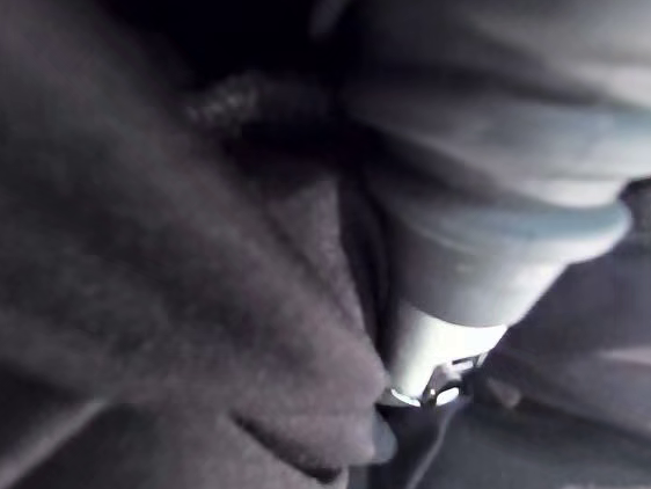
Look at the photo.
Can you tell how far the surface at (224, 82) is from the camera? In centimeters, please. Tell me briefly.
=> The z-distance from the camera to the surface at (224, 82) is 6.9 cm.
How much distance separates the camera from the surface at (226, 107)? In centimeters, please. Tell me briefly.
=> The surface at (226, 107) appears at a camera distance of 6.9 cm.
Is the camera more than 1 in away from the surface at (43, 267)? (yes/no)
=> yes
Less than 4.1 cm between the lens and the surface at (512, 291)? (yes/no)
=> no
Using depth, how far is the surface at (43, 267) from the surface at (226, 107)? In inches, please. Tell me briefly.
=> The 3D distance between the surface at (43, 267) and the surface at (226, 107) comes to 1.7 in.
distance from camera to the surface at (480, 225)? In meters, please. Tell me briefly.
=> The distance from the camera to the surface at (480, 225) is 0.058 m.
